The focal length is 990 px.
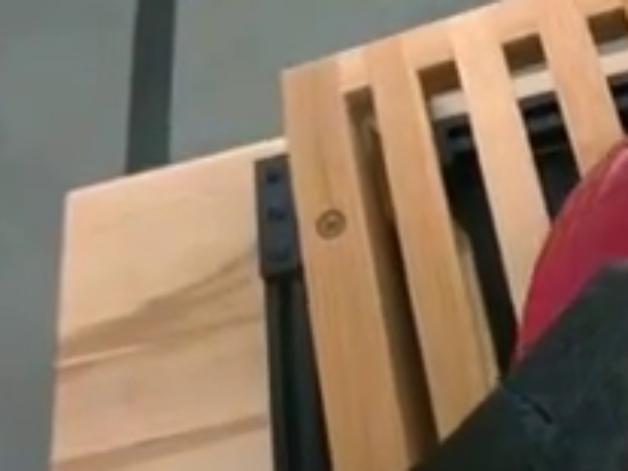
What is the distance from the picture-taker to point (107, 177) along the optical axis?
1.642 meters

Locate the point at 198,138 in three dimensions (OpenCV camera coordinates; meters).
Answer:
(-0.169, -0.153, 1.610)

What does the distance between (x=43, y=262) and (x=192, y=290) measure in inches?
45.52

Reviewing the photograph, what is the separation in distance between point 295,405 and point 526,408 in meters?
0.396

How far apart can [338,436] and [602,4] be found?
14.4 centimetres

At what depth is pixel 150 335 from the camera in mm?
514

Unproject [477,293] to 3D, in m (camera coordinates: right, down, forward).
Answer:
(0.045, 0.016, 0.271)

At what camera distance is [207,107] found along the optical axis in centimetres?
162.7

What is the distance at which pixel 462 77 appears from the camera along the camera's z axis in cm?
29.2

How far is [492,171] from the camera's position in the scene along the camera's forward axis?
0.911 ft

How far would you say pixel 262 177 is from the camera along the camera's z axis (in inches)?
19.83

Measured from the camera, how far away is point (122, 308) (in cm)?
52.6

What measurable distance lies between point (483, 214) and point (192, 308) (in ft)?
0.825

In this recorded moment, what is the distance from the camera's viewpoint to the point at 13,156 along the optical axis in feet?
5.694

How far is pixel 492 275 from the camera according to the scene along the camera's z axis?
0.898 ft

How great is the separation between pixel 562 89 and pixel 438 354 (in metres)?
0.084

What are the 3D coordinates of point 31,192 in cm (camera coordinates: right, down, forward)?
(-42.2, -7.2, 168.7)
